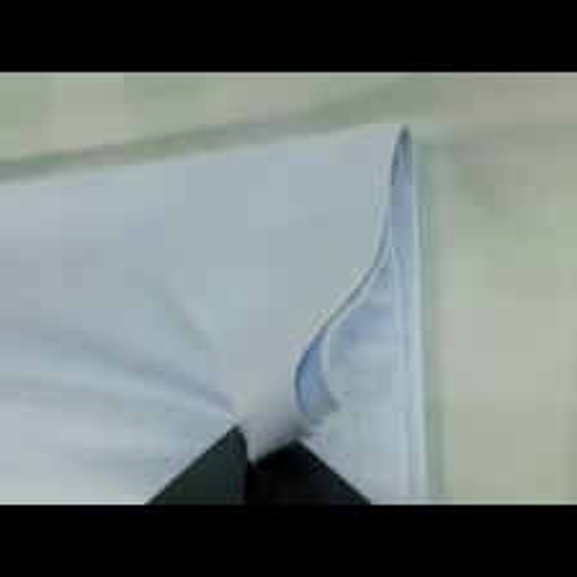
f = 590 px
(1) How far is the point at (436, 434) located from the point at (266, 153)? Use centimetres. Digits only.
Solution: 12.4
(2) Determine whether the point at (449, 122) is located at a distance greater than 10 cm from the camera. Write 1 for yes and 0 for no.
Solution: 1
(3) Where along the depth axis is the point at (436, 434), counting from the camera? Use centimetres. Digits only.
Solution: 22.3
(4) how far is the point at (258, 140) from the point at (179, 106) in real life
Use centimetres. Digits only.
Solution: 3.7
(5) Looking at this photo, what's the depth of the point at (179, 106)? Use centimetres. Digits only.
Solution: 23.2
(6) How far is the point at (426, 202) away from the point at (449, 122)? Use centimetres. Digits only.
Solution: 2.6
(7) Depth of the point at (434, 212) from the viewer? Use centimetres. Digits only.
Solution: 19.8
